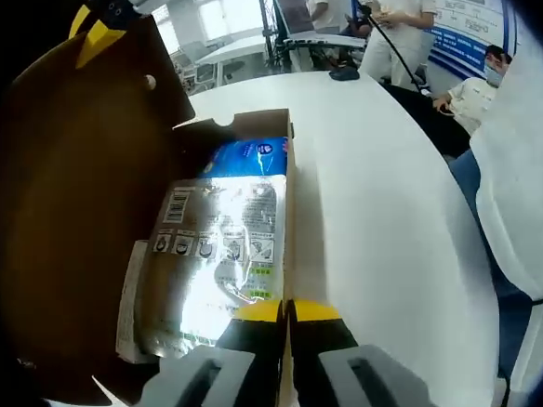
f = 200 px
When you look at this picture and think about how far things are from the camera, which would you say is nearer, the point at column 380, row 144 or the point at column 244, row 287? The point at column 244, row 287
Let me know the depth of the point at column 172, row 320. About 10.7 cm
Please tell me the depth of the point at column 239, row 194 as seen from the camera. About 16.3 cm
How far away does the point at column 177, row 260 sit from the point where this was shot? About 13.3 cm
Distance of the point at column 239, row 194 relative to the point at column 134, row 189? About 11.2 cm
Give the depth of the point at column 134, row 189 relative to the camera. About 16.0 cm
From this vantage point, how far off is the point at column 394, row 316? About 13.1 cm
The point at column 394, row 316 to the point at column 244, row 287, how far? About 14.1 cm
